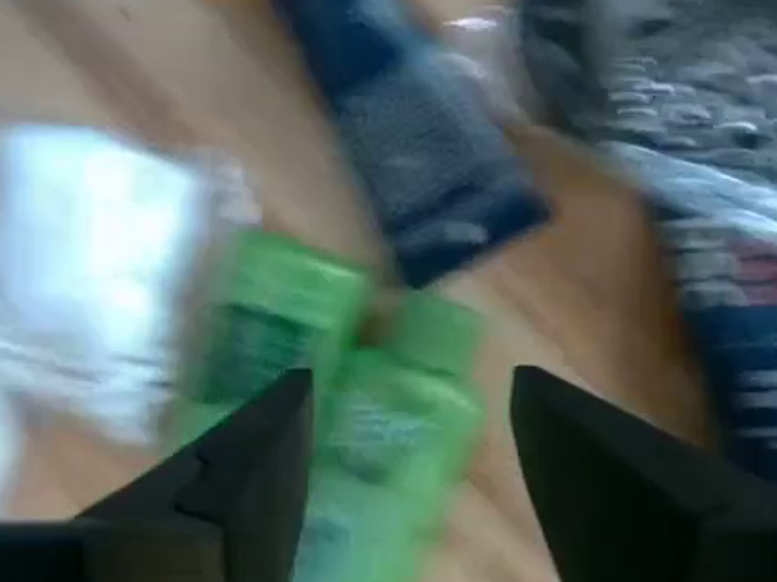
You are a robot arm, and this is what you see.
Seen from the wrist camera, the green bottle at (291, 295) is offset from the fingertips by 30 mm left.
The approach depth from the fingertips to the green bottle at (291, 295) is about 51 mm.
